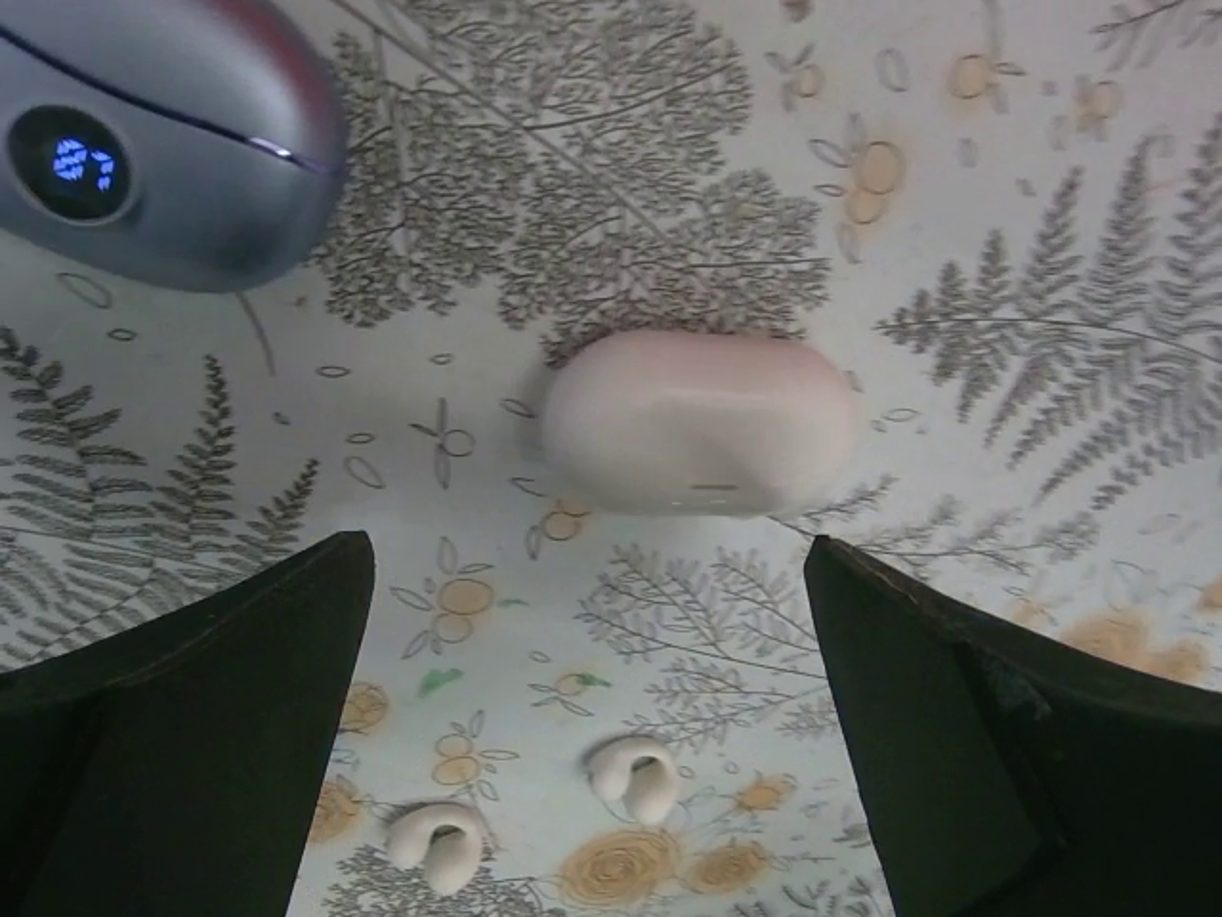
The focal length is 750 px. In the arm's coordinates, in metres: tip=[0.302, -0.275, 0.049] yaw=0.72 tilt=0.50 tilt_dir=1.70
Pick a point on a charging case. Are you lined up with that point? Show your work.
Charging case: pixel (176, 134)
Where the gripper would land: (556, 492)
Error right in the picture ≈ -0.058 m
Error up in the picture ≈ 0.078 m
Picture right, in the arm's axes = (cos(yaw), sin(yaw)) = (cos(0.72), sin(0.72)) = (0.752, 0.659)
Picture up, in the arm's axes = (-sin(yaw), cos(yaw)) = (-0.659, 0.752)
Move = error right * picture right + error up * picture up = -0.058 * (0.752, 0.659) + 0.078 * (-0.659, 0.752) = (-0.095, 0.020) m
Goal = tip + move = (0.302, -0.275) + (-0.095, 0.020) = (0.207, -0.255) m
Distance to move = sqrt((-0.095)^2 + 0.020^2) = 0.097 m
Lined up (within 0.02 m)? 0.097 >= 0.02, so no
